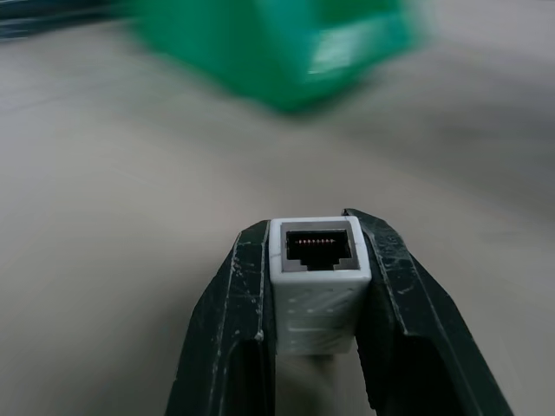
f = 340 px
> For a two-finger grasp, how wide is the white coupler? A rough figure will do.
19 millimetres
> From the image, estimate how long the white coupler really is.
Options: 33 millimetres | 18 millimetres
33 millimetres
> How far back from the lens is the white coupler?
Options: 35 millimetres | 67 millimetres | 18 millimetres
67 millimetres
